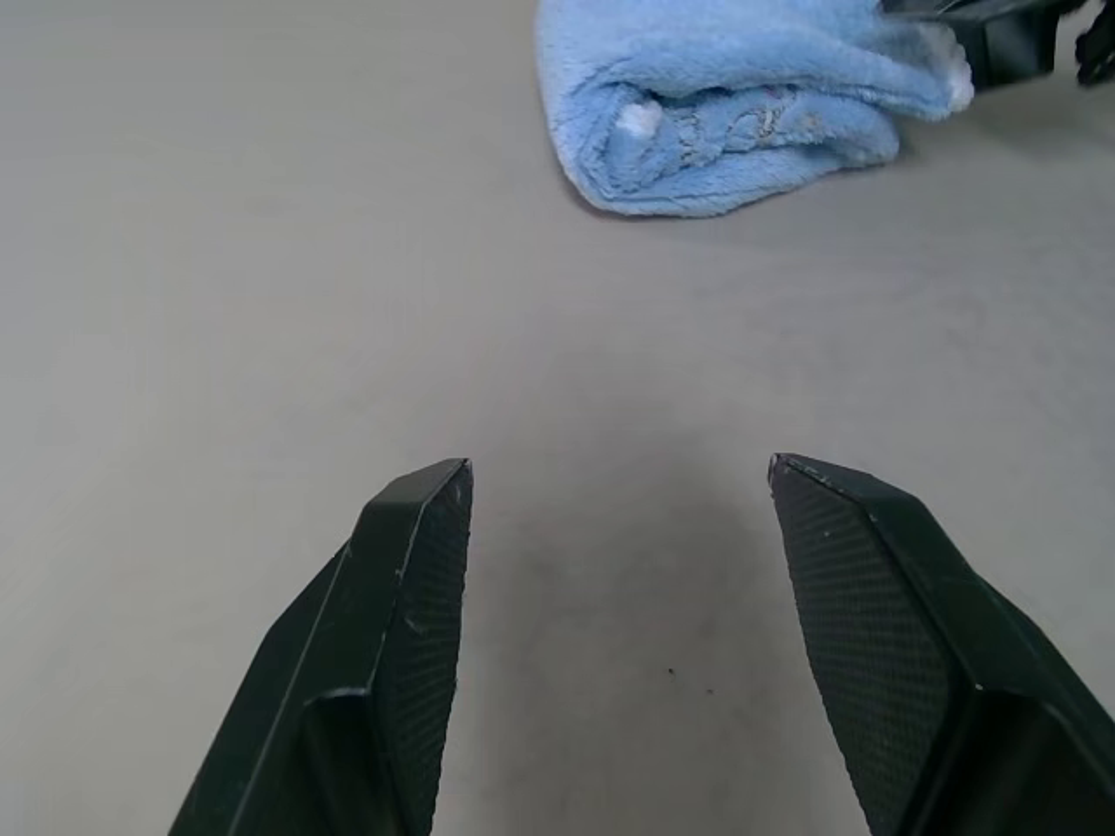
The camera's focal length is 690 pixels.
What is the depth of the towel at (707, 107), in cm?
23.6
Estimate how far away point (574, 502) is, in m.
0.170
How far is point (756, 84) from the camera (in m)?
0.222
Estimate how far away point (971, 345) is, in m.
0.213
